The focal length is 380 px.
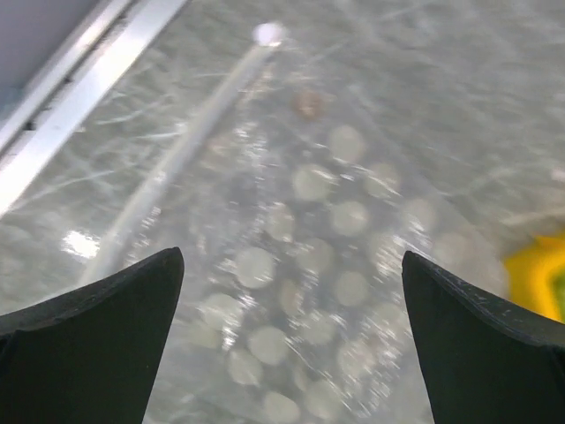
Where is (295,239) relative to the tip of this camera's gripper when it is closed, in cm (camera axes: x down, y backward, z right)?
(0.4, -15.4, 0.7)

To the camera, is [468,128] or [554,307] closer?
[554,307]

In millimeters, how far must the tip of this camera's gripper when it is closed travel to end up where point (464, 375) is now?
76

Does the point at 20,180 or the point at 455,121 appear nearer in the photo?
the point at 20,180

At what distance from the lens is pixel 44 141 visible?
284 millimetres

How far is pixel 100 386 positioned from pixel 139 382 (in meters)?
0.023

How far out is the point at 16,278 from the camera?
283 mm

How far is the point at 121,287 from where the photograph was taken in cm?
10.5

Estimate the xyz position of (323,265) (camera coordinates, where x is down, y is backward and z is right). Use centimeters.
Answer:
(4.3, -30.7, 3.4)

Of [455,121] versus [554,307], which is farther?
[455,121]

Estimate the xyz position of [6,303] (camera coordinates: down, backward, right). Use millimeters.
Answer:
(66, -284, -198)

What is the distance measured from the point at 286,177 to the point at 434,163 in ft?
0.410

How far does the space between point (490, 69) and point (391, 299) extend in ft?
0.694

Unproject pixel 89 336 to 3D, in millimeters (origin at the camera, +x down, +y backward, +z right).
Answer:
(29, -89, -44)

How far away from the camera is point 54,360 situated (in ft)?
0.255

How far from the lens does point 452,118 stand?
308 millimetres

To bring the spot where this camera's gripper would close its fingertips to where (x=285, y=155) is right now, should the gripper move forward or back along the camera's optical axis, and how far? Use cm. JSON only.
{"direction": "forward", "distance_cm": 14.7}

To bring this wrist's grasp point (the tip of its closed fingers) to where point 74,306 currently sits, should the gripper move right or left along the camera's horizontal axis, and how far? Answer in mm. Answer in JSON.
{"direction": "left", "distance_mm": 52}

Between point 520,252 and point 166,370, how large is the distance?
1.036 ft

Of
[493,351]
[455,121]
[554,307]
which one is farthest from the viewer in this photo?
[455,121]

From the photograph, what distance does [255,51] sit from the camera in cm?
28.7

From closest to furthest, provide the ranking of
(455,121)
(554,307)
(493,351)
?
1. (493,351)
2. (554,307)
3. (455,121)

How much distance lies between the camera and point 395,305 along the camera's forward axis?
318mm

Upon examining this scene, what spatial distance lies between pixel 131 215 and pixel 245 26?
0.163 m

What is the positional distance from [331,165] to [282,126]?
0.049 m

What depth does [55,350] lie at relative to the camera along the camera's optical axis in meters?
0.078

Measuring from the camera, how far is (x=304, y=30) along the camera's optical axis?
0.948 feet
